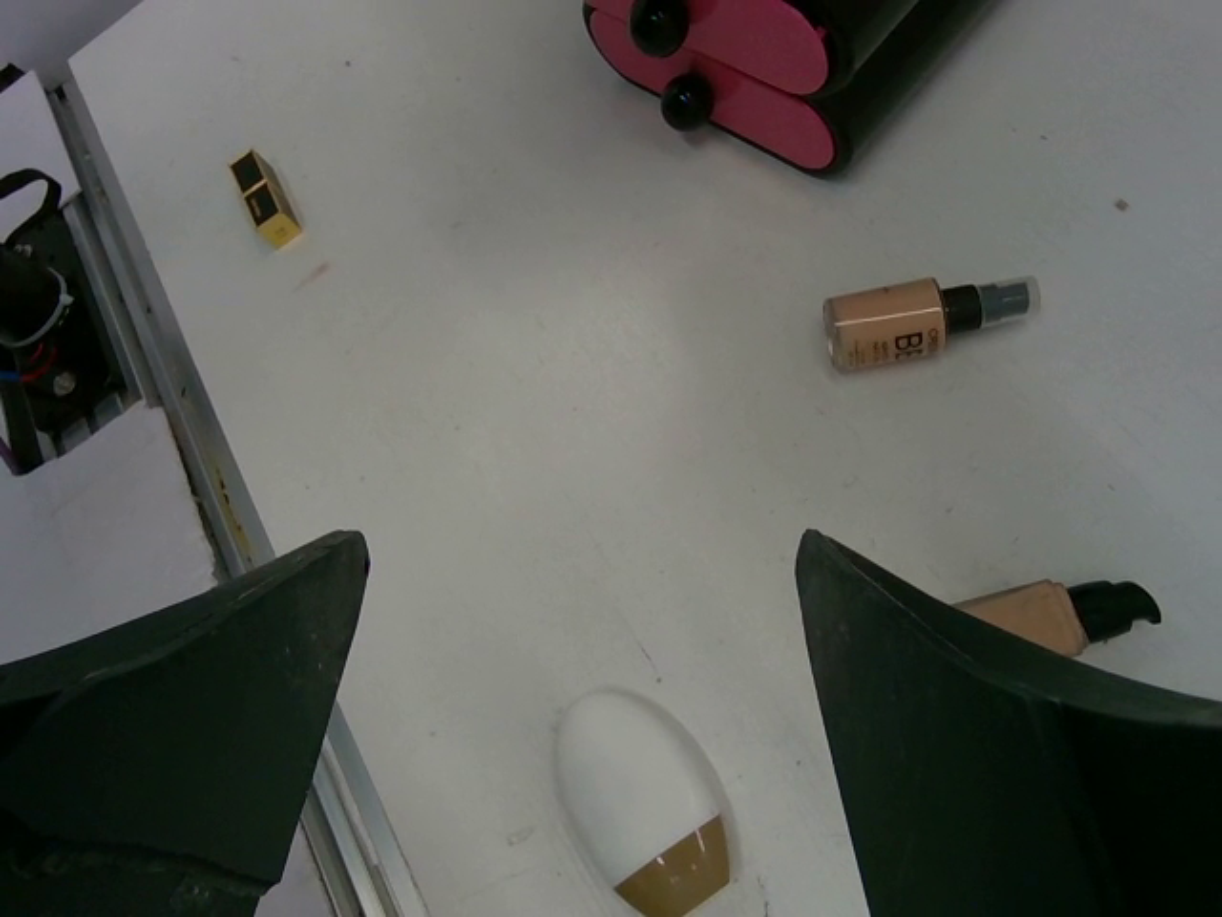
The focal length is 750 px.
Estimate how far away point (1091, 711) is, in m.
0.07
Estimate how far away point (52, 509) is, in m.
0.51
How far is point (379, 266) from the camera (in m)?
0.49
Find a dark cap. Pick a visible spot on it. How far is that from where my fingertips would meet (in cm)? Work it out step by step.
Where the fingertips would meet: pixel (579, 553), depth ≈ 14.9 cm
Dark cap: pixel (1110, 606), depth ≈ 29.7 cm
Ahead = object depth - fingertip depth = 29.7 - 14.9 = 14.8 cm
Right of the fingertips ≈ 20.6 cm
Down from the fingertips ≈ 3.8 cm
Total distance = sqrt(ahead^2 + right^2 + down^2) = sqrt(14.8^2 + 20.6^2 + 3.8^2) = 25.6 cm
